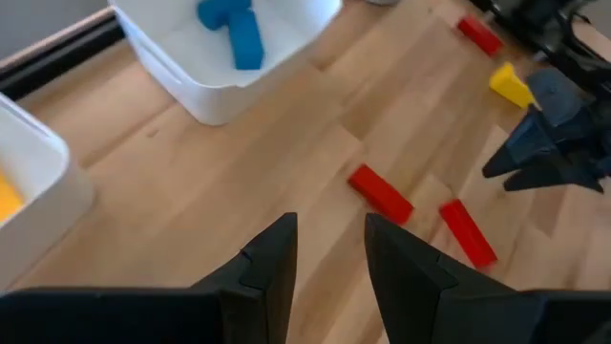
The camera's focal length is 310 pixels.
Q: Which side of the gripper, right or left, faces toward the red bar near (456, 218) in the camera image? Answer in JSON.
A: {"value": "right"}
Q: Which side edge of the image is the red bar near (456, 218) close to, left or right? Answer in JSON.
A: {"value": "right"}
